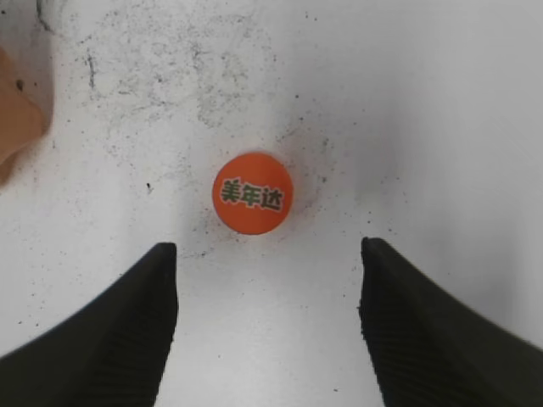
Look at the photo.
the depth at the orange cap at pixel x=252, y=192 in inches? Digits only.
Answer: 5.6
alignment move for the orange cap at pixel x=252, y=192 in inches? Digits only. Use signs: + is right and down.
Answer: [-0.2, -0.5]
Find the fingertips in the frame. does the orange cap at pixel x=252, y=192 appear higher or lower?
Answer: higher
